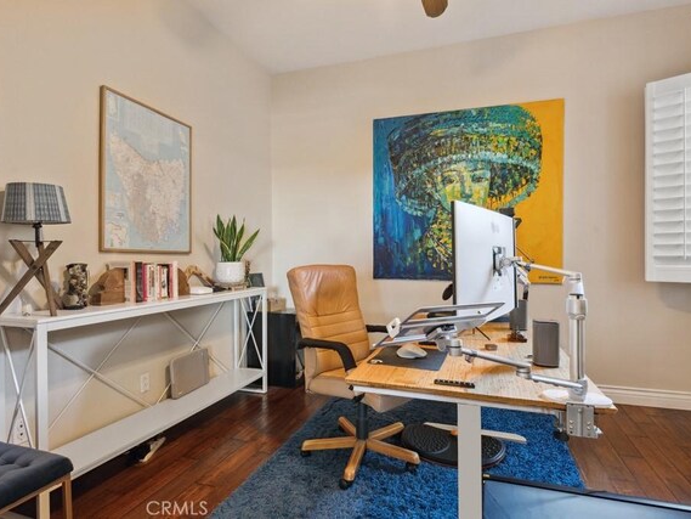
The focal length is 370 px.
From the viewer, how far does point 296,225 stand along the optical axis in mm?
3681

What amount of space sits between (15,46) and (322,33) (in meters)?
2.09

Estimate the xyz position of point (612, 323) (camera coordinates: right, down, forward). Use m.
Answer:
(2.07, 0.50, 2.80)

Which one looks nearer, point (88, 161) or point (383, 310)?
point (88, 161)

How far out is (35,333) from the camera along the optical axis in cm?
153

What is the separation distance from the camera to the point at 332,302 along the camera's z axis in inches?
90.5

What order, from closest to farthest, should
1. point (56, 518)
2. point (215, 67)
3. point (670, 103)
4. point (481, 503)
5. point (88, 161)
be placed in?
point (481, 503), point (56, 518), point (88, 161), point (670, 103), point (215, 67)

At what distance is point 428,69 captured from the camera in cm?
325

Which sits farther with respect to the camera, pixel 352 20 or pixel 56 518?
pixel 352 20

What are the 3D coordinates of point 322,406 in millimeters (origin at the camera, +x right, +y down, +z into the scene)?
(-171, 1103, 2767)

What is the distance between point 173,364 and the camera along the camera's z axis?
2.52 m

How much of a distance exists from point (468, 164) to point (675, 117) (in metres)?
1.39

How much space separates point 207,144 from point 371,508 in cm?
271

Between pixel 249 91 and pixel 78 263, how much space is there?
2229 millimetres

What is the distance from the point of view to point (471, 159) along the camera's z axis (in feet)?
10.1

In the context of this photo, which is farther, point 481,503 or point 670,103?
point 670,103

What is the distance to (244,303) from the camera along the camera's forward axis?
3.28 metres

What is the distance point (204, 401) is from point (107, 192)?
1422 millimetres

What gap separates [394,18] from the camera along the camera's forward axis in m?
2.86

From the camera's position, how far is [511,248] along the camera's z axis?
1519mm

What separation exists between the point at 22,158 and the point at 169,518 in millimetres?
1775

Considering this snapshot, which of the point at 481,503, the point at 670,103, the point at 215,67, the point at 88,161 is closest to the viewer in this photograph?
the point at 481,503

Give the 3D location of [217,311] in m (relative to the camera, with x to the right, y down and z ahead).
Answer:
(-1.05, 0.43, 3.06)
